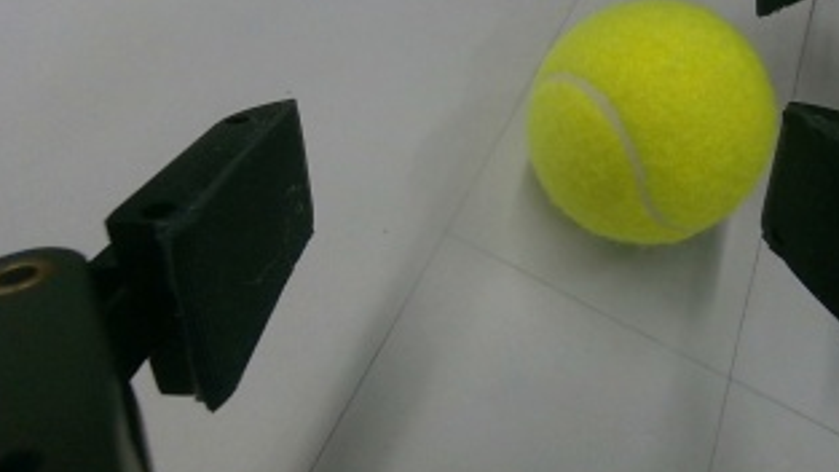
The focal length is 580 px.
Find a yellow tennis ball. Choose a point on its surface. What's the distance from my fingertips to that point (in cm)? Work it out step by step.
Where the fingertips would meet: at (526, 160), depth ≈ 10.8 cm
Yellow tennis ball: at (652, 116), depth ≈ 13.2 cm
Forward = object depth - fingertip depth = 13.2 - 10.8 = 2.4 cm
Right of the fingertips ≈ 3.0 cm
Down from the fingertips ≈ -1.1 cm
Straight-line distance = sqrt(forward^2 + right^2 + down^2) = sqrt(2.4^2 + 3.0^2 + (-1.1)^2) = 4.0 cm
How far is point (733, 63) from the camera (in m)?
0.137
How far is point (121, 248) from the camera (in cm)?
6.8
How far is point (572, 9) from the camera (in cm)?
22.8
